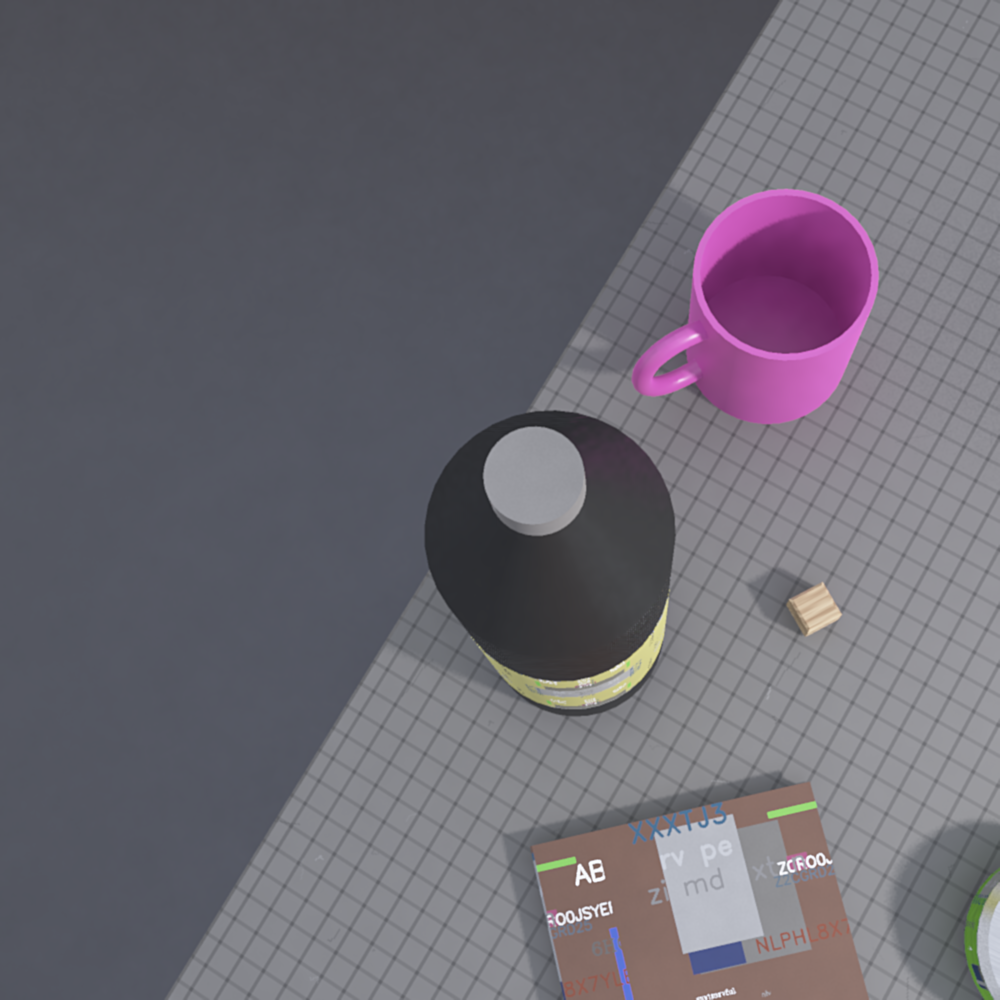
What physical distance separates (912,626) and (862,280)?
0.172 meters

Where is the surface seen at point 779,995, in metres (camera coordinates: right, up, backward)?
(0.129, -0.229, -0.678)

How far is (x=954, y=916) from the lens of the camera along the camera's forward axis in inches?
27.15

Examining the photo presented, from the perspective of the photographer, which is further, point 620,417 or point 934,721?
point 620,417

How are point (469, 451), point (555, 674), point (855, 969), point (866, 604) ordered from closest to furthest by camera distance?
1. point (469, 451)
2. point (555, 674)
3. point (855, 969)
4. point (866, 604)

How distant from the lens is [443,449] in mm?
1651

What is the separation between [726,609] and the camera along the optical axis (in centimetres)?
73.3

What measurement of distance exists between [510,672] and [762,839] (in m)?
0.181

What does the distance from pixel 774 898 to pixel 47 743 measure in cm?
112.1

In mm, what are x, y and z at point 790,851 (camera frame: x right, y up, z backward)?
(137, -166, -692)

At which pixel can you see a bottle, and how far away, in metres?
[556,557], 0.463 metres

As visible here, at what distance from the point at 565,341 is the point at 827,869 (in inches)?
41.09

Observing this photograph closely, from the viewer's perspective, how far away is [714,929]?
687mm

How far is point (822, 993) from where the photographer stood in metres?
0.676

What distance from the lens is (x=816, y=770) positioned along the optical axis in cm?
71.1

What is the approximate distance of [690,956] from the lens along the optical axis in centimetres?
68.5

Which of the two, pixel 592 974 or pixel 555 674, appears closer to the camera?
pixel 555 674

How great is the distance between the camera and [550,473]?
1.430ft

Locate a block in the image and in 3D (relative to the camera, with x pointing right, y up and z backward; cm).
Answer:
[813, 609], at (15.2, -5.3, -71.1)
